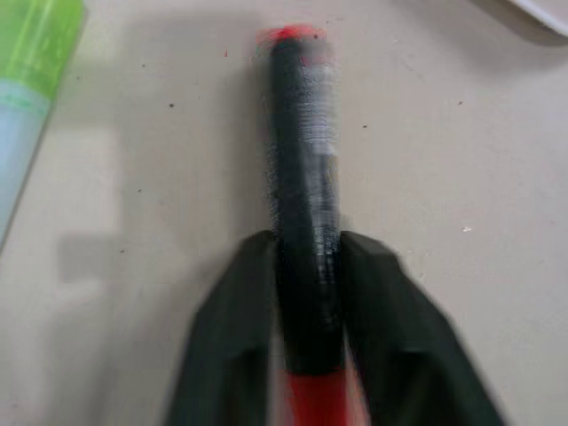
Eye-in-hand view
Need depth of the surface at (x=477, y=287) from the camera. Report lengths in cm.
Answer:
Around 10.5 cm.
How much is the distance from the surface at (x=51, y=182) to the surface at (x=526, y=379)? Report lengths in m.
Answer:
Roughly 0.155 m in a straight line.
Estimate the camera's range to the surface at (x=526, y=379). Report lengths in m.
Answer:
It's roughly 0.100 m from the lens.
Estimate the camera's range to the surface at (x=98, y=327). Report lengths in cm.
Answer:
I'd estimate 10.2 cm.
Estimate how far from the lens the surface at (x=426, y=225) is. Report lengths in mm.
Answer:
Close to 107 mm.
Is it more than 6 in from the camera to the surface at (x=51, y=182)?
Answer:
No.
